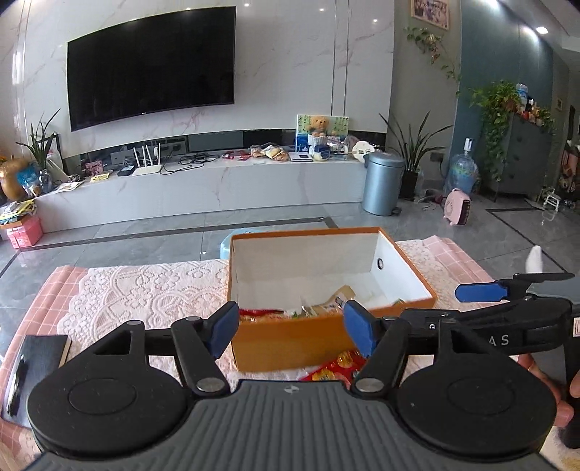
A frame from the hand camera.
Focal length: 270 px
> depth from camera for point (193, 152)
Use centimeters. Roughly is fine.
around 173 centimetres
> Say how much deeper point (490, 132) sits than point (283, 35). Use centimeters. Roughly is fine.
around 54 centimetres
> Say the depth of point (406, 187). Use centimeters. Roughly is fine.
around 196 centimetres
> How far from the camera would you say point (176, 51) is in centimeters? Roughly is fine.
around 123 centimetres
> Estimate the distance that separates point (406, 187) and point (283, 35). Use centimeters. Roughly is fine.
around 144 centimetres
> I'd like to know the distance between point (277, 155) and point (490, 132). Use centimeters. Roughly is fine.
around 209 centimetres
